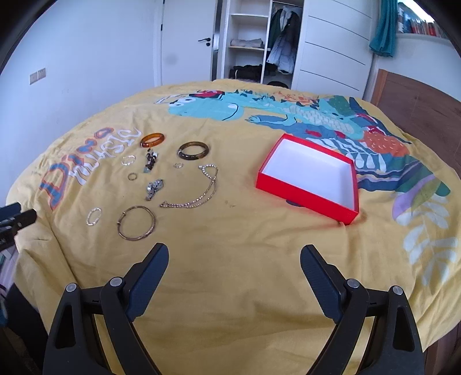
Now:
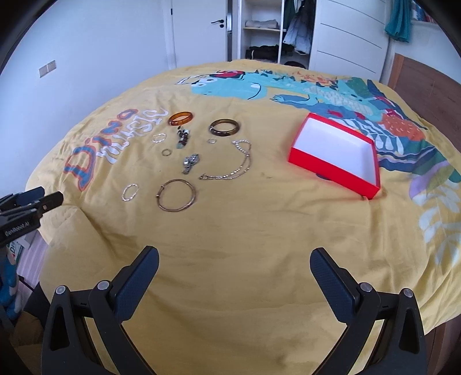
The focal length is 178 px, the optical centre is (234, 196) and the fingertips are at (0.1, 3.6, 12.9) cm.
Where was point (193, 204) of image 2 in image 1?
[152, 234]
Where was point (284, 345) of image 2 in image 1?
out of view
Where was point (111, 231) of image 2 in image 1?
[75, 258]
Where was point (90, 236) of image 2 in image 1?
[56, 261]
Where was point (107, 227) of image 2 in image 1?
[71, 253]
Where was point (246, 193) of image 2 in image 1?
[207, 223]
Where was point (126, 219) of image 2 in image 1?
[87, 246]
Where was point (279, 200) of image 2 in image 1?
[243, 232]
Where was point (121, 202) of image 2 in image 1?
[85, 227]
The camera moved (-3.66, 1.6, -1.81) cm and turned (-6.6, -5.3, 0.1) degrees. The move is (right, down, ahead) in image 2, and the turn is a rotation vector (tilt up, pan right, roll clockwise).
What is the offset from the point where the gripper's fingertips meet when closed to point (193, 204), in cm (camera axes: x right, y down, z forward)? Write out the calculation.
In image 1: (152, 234)
Lens distortion: too large to triangulate
Estimated depth: about 28.3 cm
Right of the camera = (x - centre x) * depth / focal length = (193 - 234) * 28.3 / 178 = -6.5 cm
Down from the camera = (y - centre y) * depth / focal length = (204 - 196) * 28.3 / 178 = 1.3 cm
From the fingertips = (right, down, depth) - fingertips = (-6.5, 1.3, 28.3) - (0.1, 3.6, 12.9) = (-6.6, -2.3, 15.4) cm
Would closing now pinch that exact spot? no
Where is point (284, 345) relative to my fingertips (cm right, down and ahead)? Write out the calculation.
In image 1: out of view, so can't triangulate
Estimated depth: about 14.4 cm
Right of the camera: about 5.7 cm
Down from the camera: about 16.9 cm
From the fingertips = (right, down, depth) - fingertips = (5.7, 16.9, 14.4) - (0.1, 3.6, 12.9) = (5.6, 13.3, 1.5) cm
Would closing now pinch that exact spot? no
